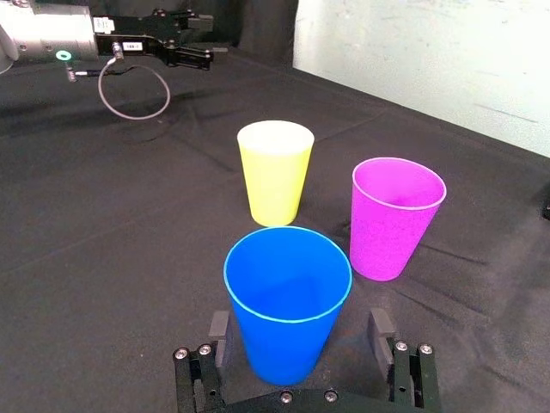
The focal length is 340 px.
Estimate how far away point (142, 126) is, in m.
0.48
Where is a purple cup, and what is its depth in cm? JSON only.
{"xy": [398, 195], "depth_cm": 27.0}
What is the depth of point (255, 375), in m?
0.21
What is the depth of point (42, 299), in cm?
24.6
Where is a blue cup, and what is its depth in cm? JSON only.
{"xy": [287, 275], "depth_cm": 20.9}
